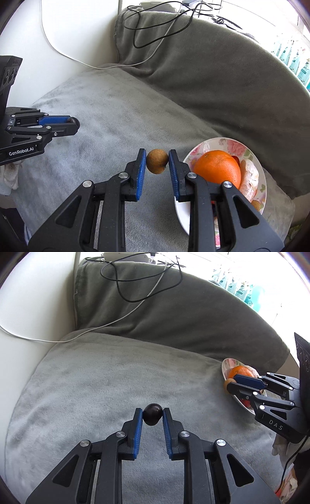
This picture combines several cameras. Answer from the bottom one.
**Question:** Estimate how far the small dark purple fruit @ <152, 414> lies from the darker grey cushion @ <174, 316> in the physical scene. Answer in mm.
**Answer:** Around 244 mm, point to point.

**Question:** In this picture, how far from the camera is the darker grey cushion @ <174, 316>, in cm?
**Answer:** Roughly 25.6 cm.

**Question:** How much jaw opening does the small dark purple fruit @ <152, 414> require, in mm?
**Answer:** The small dark purple fruit @ <152, 414>: about 18 mm.

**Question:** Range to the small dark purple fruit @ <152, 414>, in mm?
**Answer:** Close to 110 mm.

